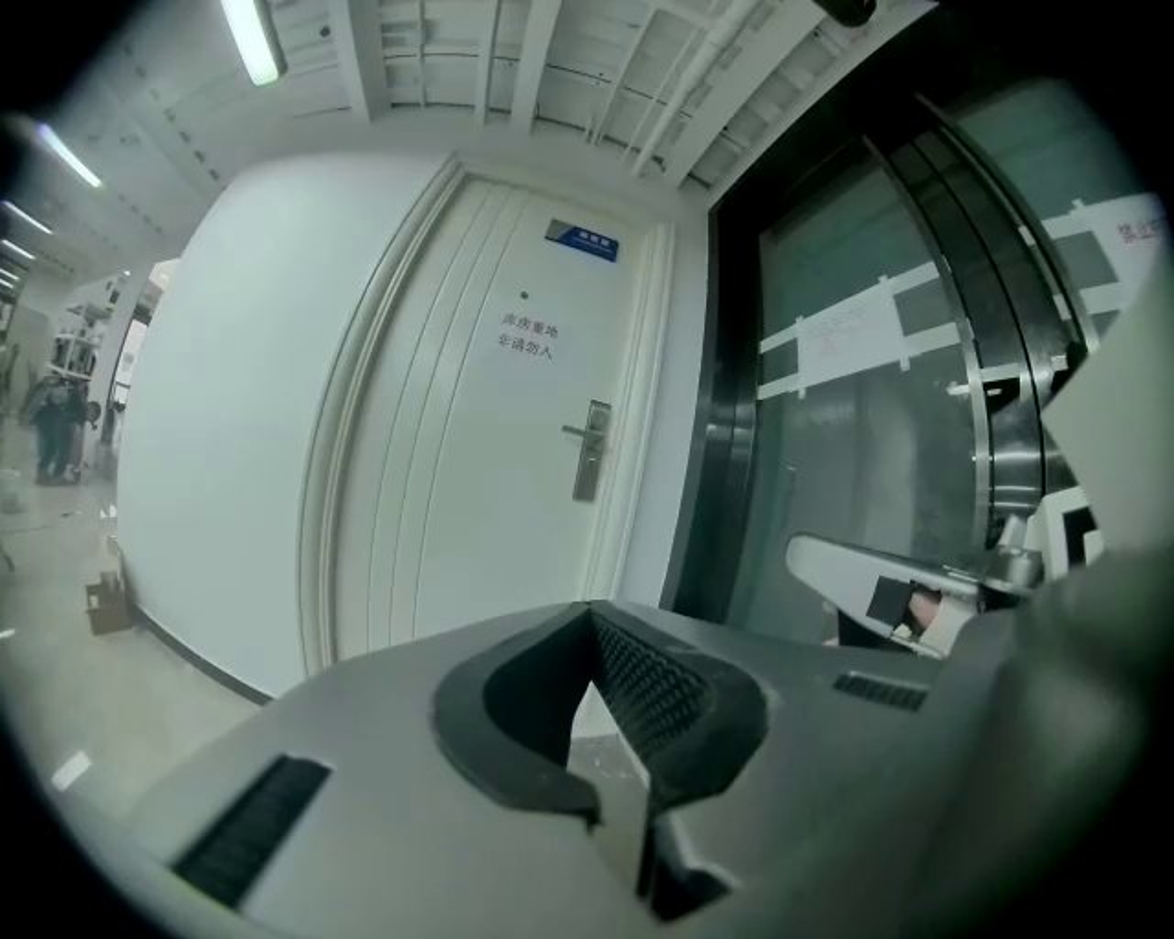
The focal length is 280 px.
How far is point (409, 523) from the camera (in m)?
0.773
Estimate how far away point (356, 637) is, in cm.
71.5
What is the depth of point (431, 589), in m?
0.790
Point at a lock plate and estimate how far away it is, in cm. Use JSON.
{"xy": [587, 450], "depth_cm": 90.3}
